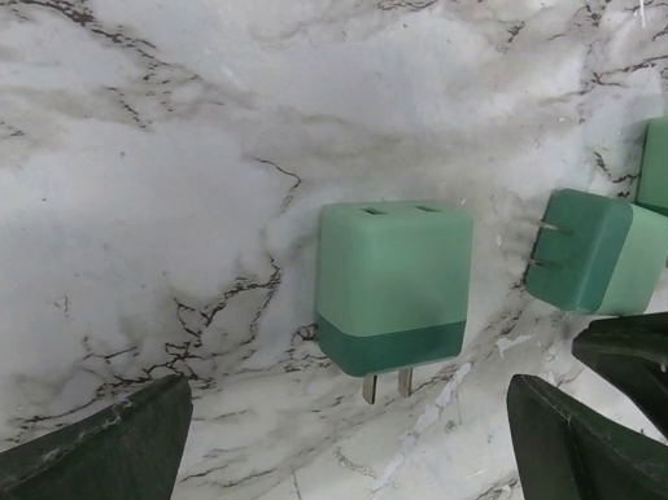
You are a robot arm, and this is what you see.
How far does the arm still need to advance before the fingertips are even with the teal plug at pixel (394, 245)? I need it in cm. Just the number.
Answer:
2.9
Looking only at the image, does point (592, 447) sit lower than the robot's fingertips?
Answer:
yes
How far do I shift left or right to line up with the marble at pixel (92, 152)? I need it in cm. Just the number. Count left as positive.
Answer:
+5.9
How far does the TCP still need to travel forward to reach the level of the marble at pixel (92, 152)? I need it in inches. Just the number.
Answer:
1.3
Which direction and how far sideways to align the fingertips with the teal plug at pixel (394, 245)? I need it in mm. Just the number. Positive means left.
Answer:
-12
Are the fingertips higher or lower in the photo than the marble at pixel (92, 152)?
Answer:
lower
